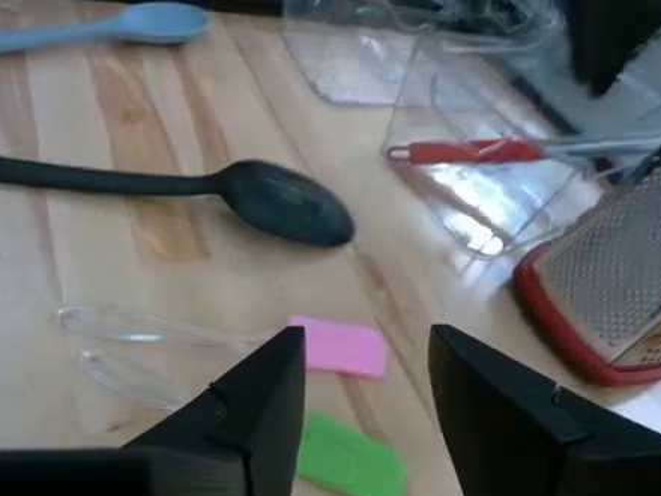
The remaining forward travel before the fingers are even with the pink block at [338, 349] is 15.9 cm.
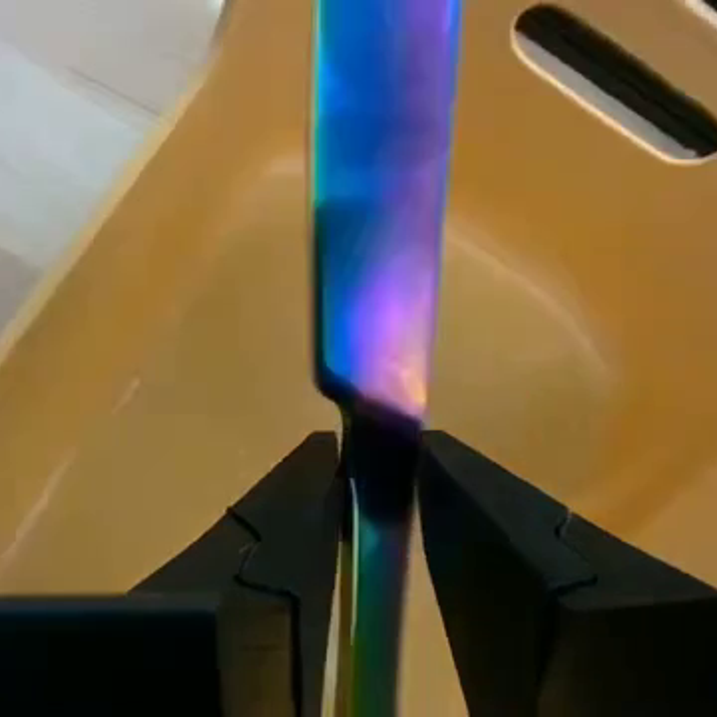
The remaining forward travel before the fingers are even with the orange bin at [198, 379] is 4.6 cm.
